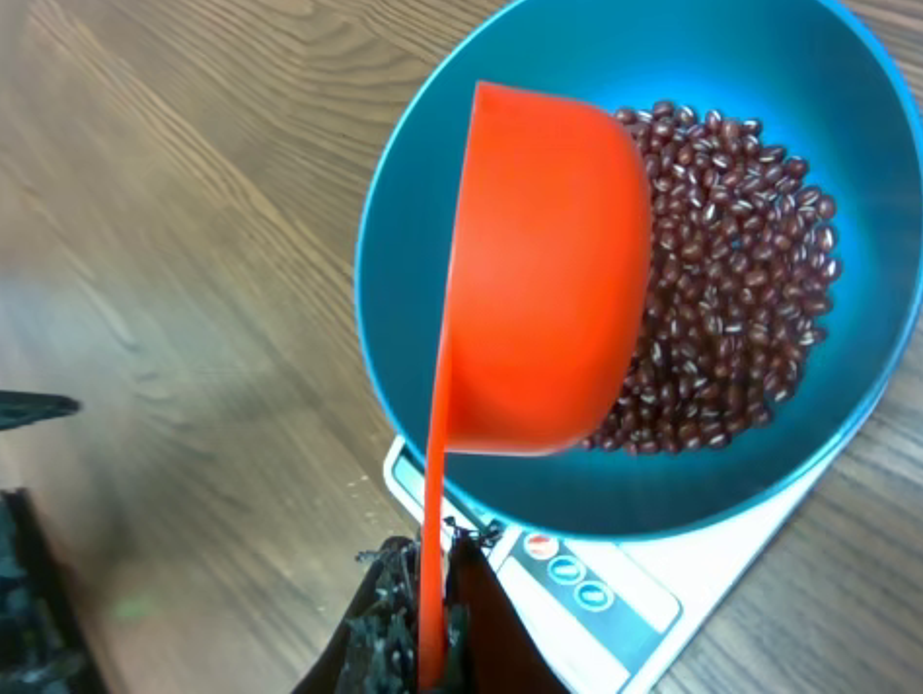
Measure how far the bowl at (777, 59) is from the gripper's fingertips. Round it.
Something like 17 cm.
What planar nudge makes the fingers point straight at the scale at (614, 599)? Round it.
6 cm to the right and 12 cm down should do it.
How far is the scale at (614, 599) beyond where the jaws currently end, along the gripper axis? Round it.
11 cm.
